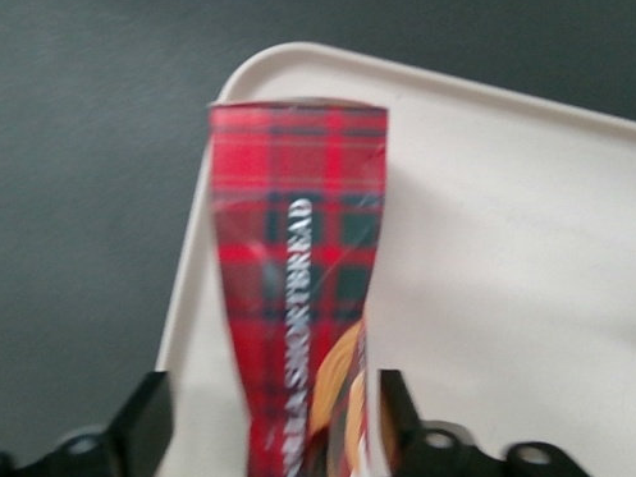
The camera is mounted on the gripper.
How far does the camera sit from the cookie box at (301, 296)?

Estimated at 0.107 m.

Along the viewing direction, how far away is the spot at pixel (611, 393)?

Depth: 0.220 m.

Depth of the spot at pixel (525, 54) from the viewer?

That's 0.214 m.

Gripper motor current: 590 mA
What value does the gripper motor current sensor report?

The gripper motor current sensor reports 590 mA.

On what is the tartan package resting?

On a white tray

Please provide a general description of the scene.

A red tartan package with pale lettering and a picture of golden-brown food lies on a white tray with rounded corners. The tray rests on a dark grey surface. Two black gripper fingers are visible near the bottom of the view, on either side of the package.

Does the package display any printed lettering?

Yes, the package displays printed lettering.

